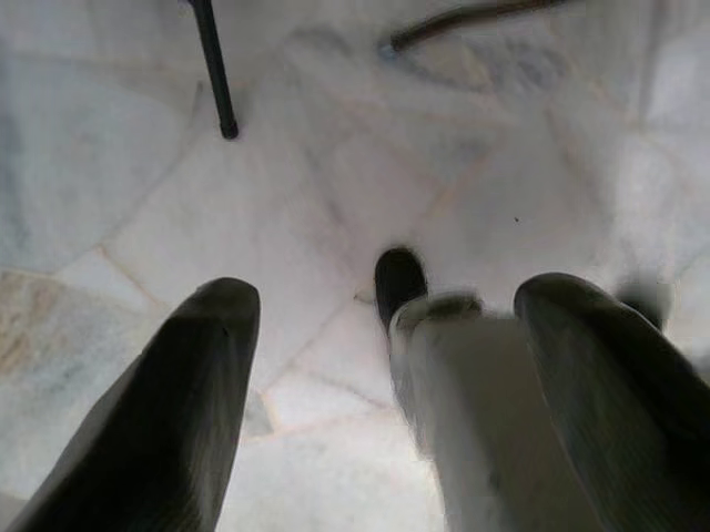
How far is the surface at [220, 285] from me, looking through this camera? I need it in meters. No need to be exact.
0.09 m.
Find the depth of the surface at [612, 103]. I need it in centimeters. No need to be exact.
61 cm.
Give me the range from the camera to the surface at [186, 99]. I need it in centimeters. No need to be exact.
62 cm.
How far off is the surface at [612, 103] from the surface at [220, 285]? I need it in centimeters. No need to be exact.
68 cm.
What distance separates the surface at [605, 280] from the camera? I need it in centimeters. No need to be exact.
61 cm.
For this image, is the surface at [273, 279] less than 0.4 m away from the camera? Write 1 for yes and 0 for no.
0
